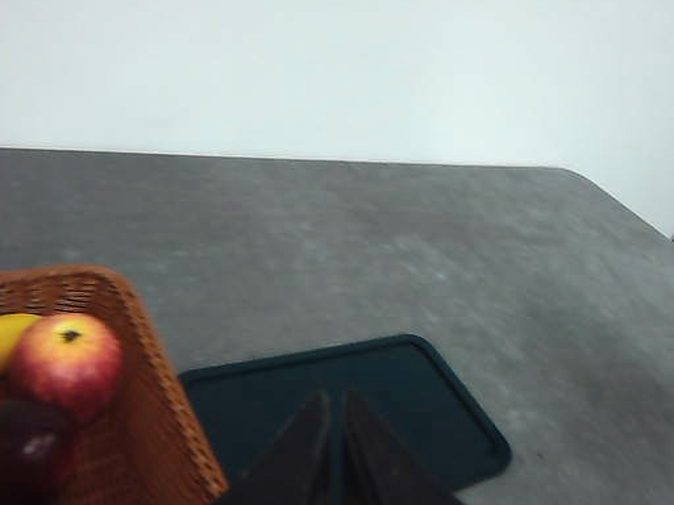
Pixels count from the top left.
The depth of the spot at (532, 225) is ninety-six centimetres.
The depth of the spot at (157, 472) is thirty-eight centimetres.
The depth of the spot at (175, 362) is fifty-one centimetres.
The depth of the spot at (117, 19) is sixty-seven centimetres.
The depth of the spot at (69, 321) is forty centimetres.
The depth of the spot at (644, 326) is seventy-nine centimetres.
